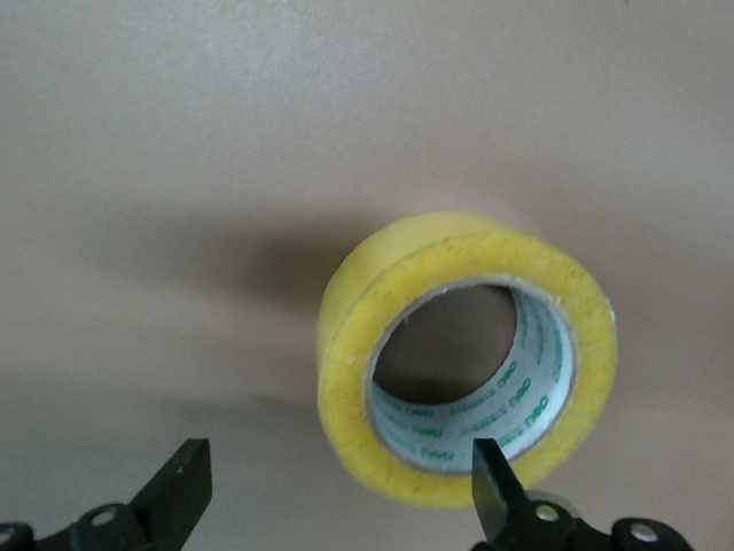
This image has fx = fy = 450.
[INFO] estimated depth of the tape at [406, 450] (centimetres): 16.4
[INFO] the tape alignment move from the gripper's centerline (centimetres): 2.4 right, then 0.0 down
